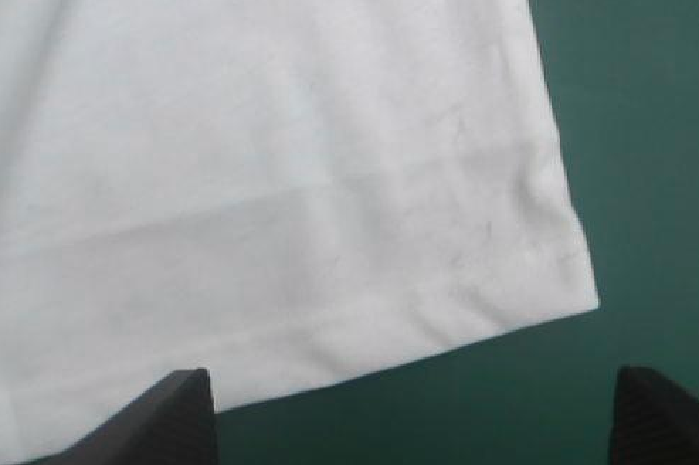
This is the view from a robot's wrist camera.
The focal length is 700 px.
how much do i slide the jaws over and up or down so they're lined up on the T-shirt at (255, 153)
Depth aside, aligning with the T-shirt needs a move of 4.2 cm left and 2.6 cm up.
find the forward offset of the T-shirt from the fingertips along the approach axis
Counting only the direction the gripper points, the T-shirt is ahead of the jaw tips by 8.5 cm.
